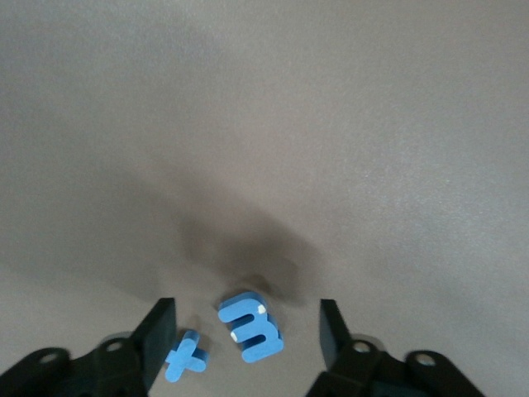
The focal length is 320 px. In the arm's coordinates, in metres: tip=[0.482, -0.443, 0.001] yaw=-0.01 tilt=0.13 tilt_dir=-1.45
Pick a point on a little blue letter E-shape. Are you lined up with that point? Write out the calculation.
Little blue letter E-shape: pixel (254, 328)
Going straight down, the gripper lands at: (247, 323)
Gap right in the picture: about 0.003 m
Gap up in the picture: about -0.003 m
Picture right, in the arm's axes = (cos(yaw), sin(yaw)) = (cos(-0.01), sin(-0.01)) = (1.000, -0.010)
Picture up, in the arm's axes = (-sin(yaw), cos(yaw)) = (0.010, 1.000)
Move = gap right * picture right + gap up * picture up = 0.003 * (1.000, -0.010) + (-0.003) * (0.010, 1.000) = (0.003, -0.003) m
Goal = tip + move = (0.482, -0.443) + (0.003, -0.003) = (0.485, -0.446) m
Length of the move = sqrt(0.003^2 + (-0.003)^2) = 0.004 m
Lined up (within 0.02 m)? 0.004 < 0.02, so yes
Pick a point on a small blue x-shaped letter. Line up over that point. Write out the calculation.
Small blue x-shaped letter: pixel (186, 356)
Going straight down, the gripper lands at: (247, 323)
Gap right in the picture: about -0.033 m
Gap up in the picture: about -0.018 m
Picture right, in the arm's axes = (cos(yaw), sin(yaw)) = (cos(-0.01), sin(-0.01)) = (1.000, -0.010)
Picture up, in the arm's axes = (-sin(yaw), cos(yaw)) = (0.010, 1.000)
Move = gap right * picture right + gap up * picture up = -0.033 * (1.000, -0.010) + (-0.018) * (0.010, 1.000) = (-0.033, -0.018) m
Goal = tip + move = (0.482, -0.443) + (-0.033, -0.018) = (0.449, -0.461) m
Length of the move = sqrt((-0.033)^2 + (-0.018)^2) = 0.038 m
Lined up before the move (within 0.02 m)? 0.038 >= 0.02, so no
